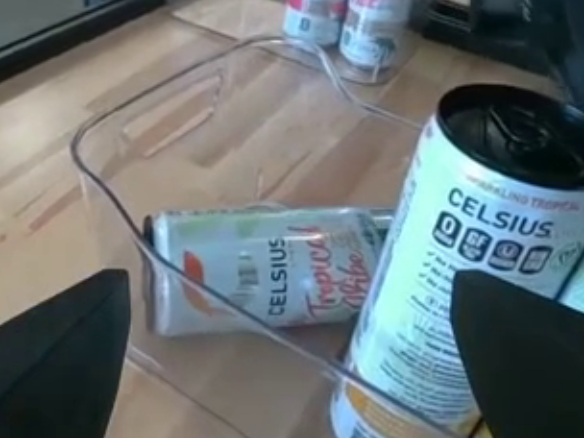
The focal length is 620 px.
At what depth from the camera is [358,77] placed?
1.791ft

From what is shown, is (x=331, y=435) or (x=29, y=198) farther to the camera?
(x=29, y=198)

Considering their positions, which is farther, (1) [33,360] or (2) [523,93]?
(2) [523,93]

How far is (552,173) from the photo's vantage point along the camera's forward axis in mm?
168

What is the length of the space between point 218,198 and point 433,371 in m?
0.211

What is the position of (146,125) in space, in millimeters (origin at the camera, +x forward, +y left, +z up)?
(441, 105, 67)

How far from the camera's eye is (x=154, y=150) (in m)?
0.420

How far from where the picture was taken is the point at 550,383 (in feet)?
0.272

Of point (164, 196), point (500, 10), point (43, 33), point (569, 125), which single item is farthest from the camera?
point (43, 33)

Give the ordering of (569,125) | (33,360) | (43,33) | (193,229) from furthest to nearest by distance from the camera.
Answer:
(43,33) → (193,229) → (569,125) → (33,360)

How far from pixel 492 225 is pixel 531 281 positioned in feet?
0.075

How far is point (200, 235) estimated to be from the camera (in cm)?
27.6

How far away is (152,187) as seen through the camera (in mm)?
388

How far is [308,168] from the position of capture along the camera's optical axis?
433mm

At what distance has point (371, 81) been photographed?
547 mm

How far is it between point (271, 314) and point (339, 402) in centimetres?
5.2

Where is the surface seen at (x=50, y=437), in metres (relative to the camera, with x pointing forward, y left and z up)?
(0.073, 0.029, -0.026)

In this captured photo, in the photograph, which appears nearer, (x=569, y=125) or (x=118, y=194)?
(x=569, y=125)

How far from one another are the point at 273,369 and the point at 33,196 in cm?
18.1

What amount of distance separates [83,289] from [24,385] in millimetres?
29

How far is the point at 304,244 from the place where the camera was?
0.287 meters

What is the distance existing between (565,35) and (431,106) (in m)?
0.309

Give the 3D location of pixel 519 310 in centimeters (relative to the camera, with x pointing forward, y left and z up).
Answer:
(9.1, -3.2, -1.3)
